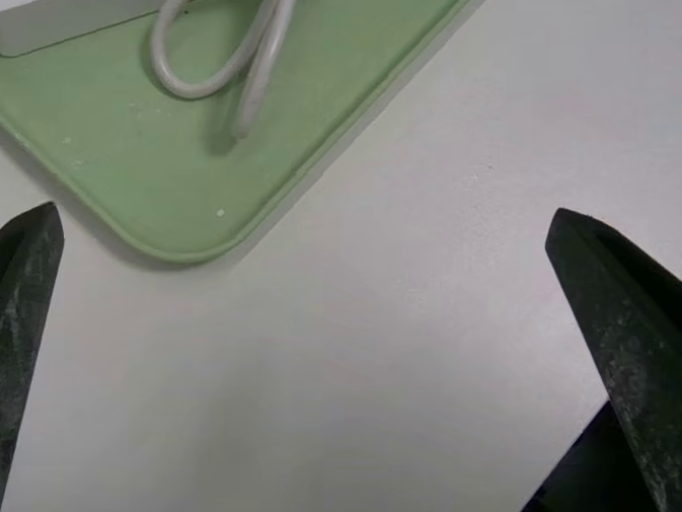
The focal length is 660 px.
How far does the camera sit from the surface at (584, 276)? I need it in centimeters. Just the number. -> 11.4
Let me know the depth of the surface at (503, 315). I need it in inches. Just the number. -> 10.3
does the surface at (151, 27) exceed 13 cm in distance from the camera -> Yes
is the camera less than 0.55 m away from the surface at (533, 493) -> Yes
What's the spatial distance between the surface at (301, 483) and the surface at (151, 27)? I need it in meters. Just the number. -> 0.191
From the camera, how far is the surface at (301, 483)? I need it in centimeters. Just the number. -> 23.9
